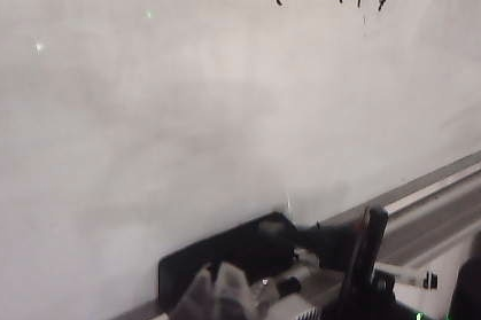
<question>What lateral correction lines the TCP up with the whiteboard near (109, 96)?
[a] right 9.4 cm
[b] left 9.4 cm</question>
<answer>[b]</answer>
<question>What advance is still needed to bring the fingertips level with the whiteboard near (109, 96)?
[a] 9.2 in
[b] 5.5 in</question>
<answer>[a]</answer>
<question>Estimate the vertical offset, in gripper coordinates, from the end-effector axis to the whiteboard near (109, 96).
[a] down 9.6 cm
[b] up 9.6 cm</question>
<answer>[a]</answer>
